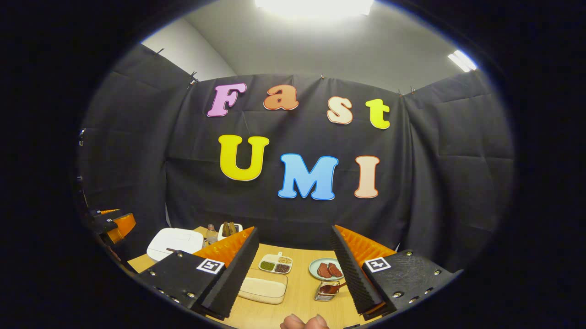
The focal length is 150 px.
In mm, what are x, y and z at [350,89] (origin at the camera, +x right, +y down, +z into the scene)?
(435, -687, 934)

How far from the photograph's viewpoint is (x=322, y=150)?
88.7 centimetres

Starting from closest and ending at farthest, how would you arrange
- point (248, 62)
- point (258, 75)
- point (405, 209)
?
point (405, 209) < point (258, 75) < point (248, 62)

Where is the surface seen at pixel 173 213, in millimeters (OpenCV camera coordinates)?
(-946, 408, 799)

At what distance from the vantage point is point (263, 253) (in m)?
0.684

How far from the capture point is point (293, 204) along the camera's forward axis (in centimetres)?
87.3

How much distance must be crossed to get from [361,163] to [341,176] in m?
0.170

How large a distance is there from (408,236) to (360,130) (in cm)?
90.3

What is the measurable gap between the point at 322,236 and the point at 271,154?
0.684 metres

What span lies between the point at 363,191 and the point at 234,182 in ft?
2.665

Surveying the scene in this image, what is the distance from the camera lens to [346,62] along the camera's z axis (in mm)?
1702

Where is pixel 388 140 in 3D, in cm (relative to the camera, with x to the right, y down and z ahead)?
(67.5, -21.8, 88.7)

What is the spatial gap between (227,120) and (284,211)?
751mm

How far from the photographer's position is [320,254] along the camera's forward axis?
70.2 centimetres

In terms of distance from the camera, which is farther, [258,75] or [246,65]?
[246,65]

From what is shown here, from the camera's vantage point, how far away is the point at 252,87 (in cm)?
87.6

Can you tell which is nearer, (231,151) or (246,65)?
(231,151)

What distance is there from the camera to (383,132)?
89.8cm

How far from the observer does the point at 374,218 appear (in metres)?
0.828

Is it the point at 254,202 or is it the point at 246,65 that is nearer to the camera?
the point at 254,202

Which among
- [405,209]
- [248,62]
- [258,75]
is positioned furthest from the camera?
[248,62]

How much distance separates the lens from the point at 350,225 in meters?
0.843

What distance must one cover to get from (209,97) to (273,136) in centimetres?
62.9
